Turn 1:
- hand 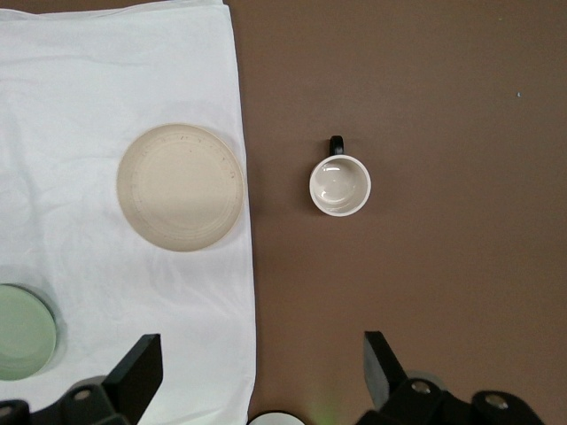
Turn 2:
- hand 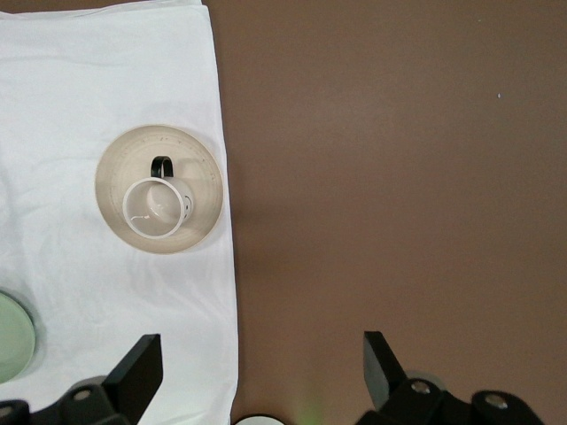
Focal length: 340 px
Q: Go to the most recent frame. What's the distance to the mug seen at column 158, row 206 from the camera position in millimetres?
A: 614
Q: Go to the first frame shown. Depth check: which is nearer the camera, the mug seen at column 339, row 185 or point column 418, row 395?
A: point column 418, row 395
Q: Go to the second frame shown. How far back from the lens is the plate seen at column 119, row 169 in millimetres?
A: 599
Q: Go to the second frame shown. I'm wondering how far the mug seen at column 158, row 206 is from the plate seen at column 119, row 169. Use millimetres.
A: 93
